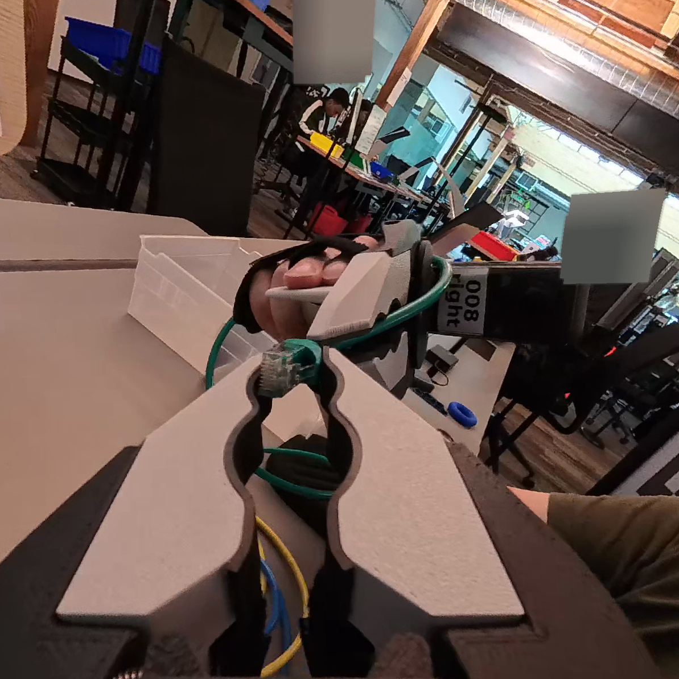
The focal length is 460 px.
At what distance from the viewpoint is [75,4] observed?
4376 millimetres

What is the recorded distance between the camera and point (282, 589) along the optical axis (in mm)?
352

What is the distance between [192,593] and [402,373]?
0.192 m

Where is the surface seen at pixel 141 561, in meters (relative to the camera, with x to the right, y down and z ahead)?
(-0.031, 0.035, 0.065)

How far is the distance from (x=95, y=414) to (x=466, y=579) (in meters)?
0.415

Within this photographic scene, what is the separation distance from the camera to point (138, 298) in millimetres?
557

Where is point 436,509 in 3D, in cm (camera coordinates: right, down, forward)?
(1.7, 3.0, 7.8)

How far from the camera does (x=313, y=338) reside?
156 mm

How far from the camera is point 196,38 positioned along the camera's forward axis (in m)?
2.979

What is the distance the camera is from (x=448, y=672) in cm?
5.7

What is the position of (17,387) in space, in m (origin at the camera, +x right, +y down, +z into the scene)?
(-0.283, 0.046, 0.377)

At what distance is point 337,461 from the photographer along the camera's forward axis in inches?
4.18

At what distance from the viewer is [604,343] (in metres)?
1.963

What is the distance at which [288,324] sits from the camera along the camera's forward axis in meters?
0.250
